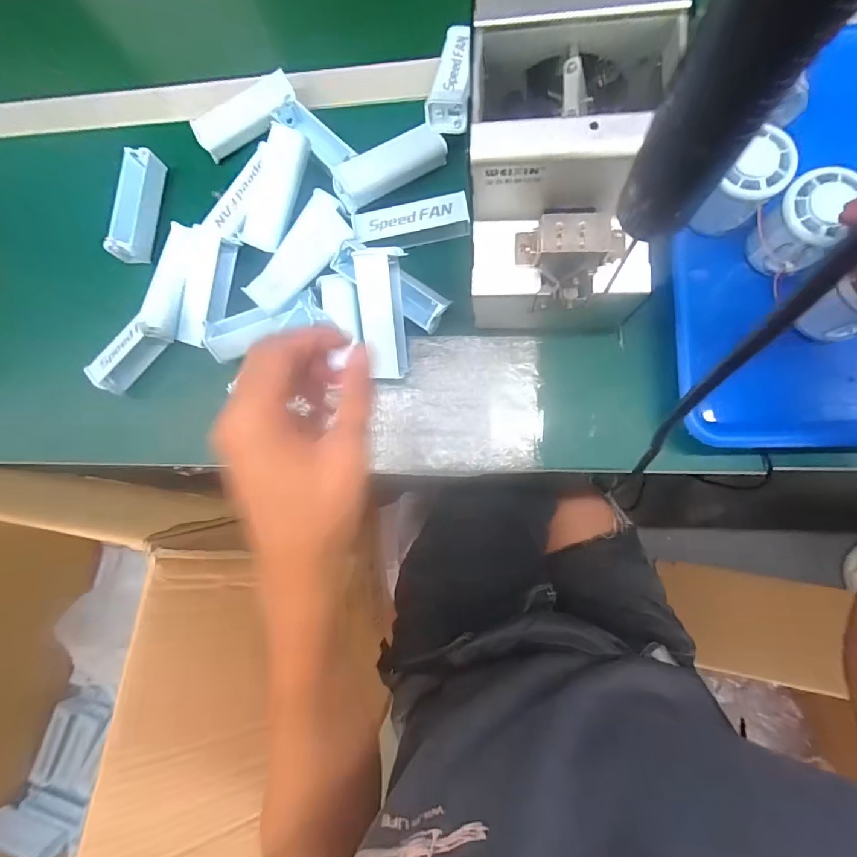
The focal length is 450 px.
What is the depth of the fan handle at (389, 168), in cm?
38.8
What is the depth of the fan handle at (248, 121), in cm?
43.1
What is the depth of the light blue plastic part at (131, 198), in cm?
43.2
